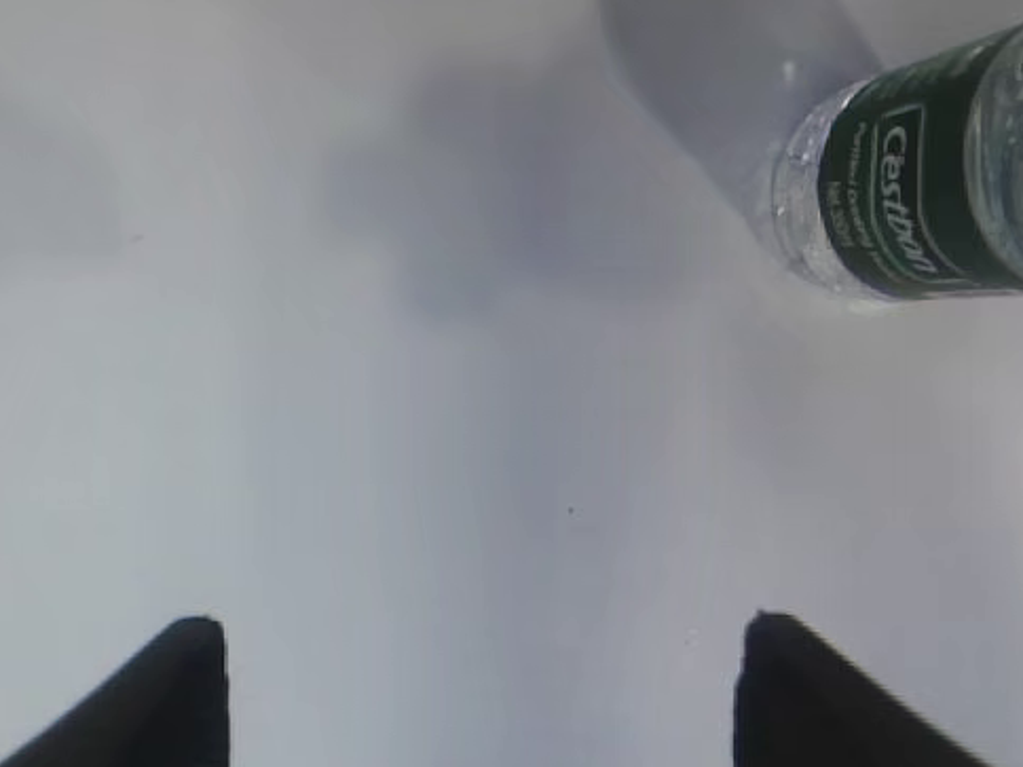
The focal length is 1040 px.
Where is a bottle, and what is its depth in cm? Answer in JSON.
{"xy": [975, 172], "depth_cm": 21.6}
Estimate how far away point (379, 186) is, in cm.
26.6
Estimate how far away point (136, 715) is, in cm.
9.4
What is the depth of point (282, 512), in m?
0.266
